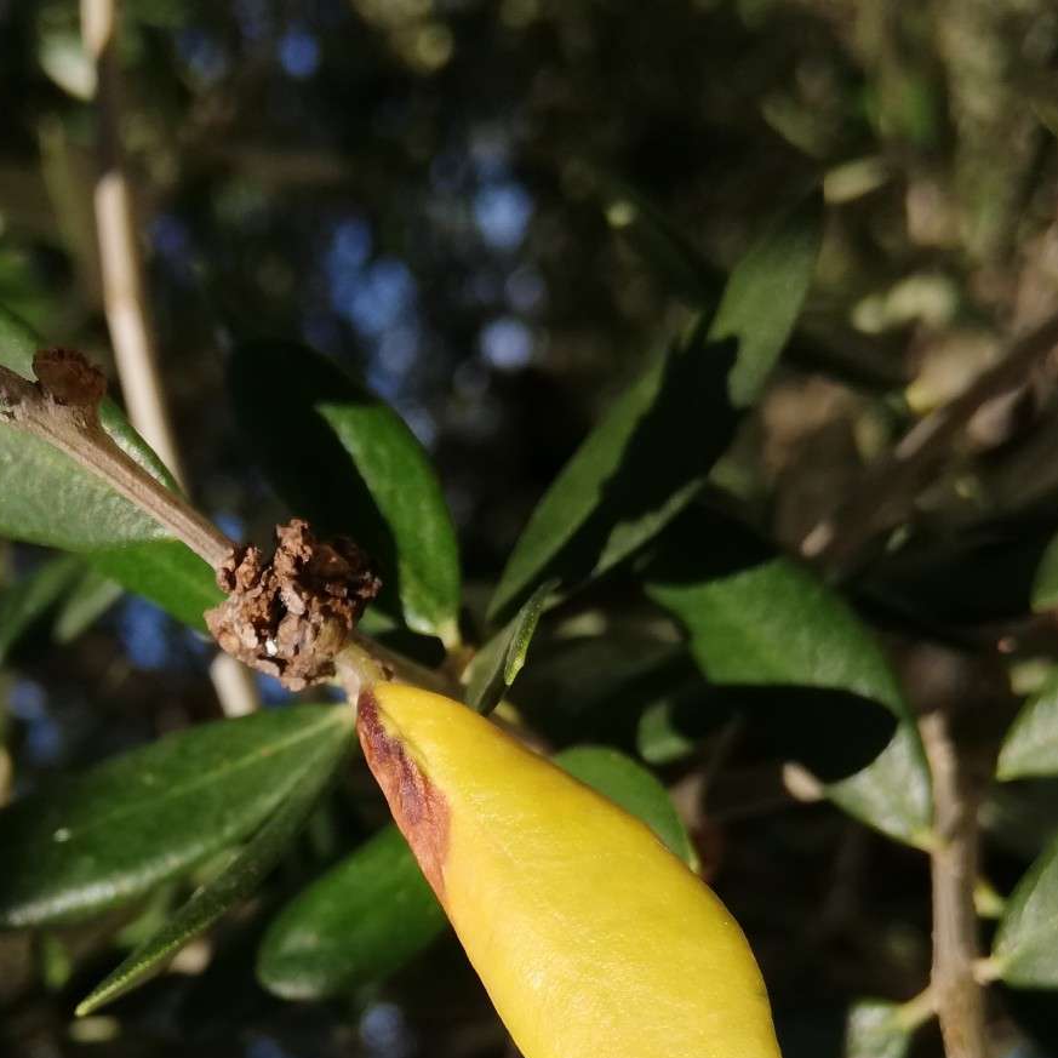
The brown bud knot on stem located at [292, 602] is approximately one centimetre in width.
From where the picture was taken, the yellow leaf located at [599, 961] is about thirteen centimetres away.
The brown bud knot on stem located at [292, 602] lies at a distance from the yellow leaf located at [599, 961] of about three centimetres.
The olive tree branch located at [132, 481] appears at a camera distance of fourteen centimetres.
